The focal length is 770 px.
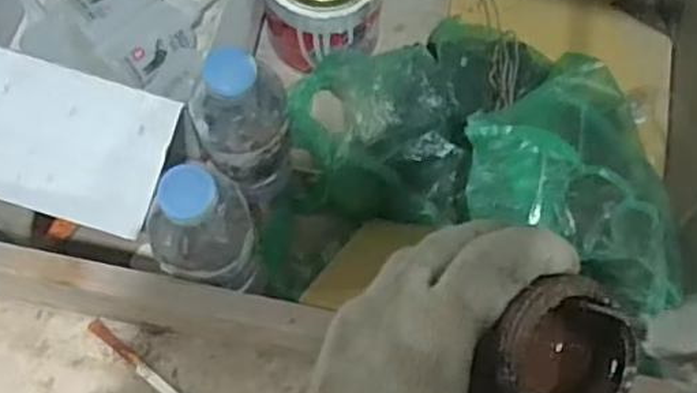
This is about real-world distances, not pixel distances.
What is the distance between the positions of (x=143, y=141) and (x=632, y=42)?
0.426m

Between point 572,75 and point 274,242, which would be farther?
point 274,242

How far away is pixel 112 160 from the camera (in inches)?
19.98

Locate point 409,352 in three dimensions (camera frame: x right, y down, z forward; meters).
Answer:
(0.019, 0.048, 0.241)

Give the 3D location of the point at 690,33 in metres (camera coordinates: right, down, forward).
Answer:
(0.289, -0.138, 0.642)

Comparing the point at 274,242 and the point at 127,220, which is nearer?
the point at 127,220

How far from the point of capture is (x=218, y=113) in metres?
0.454

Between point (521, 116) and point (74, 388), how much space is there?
39.1cm

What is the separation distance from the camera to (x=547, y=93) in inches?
21.28

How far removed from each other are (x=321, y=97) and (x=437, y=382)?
43.7 centimetres

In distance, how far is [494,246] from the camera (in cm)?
25.8

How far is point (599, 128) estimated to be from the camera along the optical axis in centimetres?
53.5

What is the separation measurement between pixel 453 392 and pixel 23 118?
378 mm

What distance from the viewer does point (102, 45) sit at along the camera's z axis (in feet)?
1.986

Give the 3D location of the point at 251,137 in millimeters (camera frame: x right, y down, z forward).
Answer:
(-59, -37, 466)

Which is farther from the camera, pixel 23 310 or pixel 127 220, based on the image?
pixel 23 310

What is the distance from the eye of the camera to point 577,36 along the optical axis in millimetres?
665

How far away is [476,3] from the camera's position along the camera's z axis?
668 millimetres

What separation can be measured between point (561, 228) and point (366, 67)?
18.2cm

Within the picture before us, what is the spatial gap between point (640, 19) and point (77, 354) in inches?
21.63

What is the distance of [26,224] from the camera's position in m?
0.538
